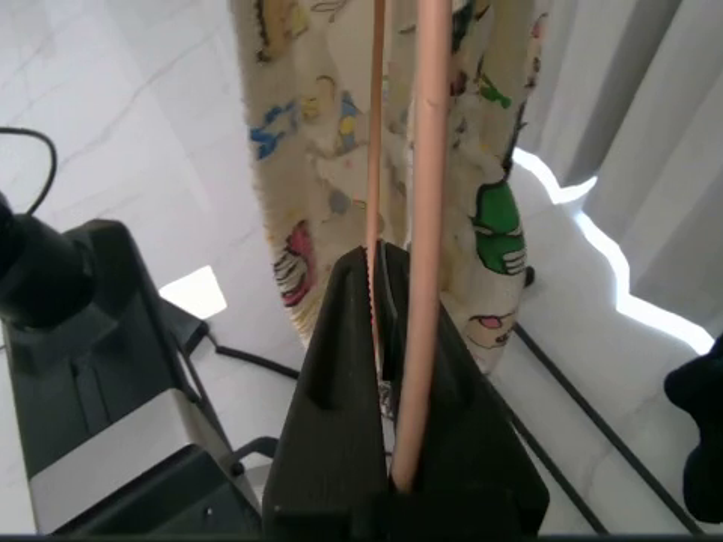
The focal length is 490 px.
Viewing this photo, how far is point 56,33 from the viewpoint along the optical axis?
2.058 metres

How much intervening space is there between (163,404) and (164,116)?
5.051 ft

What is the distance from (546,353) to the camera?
1122mm

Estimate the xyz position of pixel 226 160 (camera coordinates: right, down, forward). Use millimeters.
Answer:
(-427, -351, 1518)

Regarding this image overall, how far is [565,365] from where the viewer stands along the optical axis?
3.614ft

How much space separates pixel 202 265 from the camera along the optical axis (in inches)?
52.32

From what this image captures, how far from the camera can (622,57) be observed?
0.940 meters

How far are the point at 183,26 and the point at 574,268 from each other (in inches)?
68.62

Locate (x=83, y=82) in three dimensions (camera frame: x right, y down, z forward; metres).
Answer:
(-1.097, -0.747, 1.844)

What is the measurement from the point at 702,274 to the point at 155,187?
56.07 inches

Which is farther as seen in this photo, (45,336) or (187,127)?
(187,127)

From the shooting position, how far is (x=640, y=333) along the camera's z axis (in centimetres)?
109.7

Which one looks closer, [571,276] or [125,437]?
[125,437]

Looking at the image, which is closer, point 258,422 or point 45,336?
point 45,336

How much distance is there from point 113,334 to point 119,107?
1619 millimetres

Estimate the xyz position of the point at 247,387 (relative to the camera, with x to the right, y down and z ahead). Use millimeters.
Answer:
(-271, 278, 1147)

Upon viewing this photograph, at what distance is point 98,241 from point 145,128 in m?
1.383

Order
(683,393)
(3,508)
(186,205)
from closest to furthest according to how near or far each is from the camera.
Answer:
(683,393) → (3,508) → (186,205)

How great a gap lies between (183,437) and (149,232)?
118.7 centimetres

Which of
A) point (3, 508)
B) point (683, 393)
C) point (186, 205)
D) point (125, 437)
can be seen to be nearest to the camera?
point (125, 437)

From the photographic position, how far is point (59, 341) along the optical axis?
1.348 feet

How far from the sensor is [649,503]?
3.089 feet

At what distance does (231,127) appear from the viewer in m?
1.594
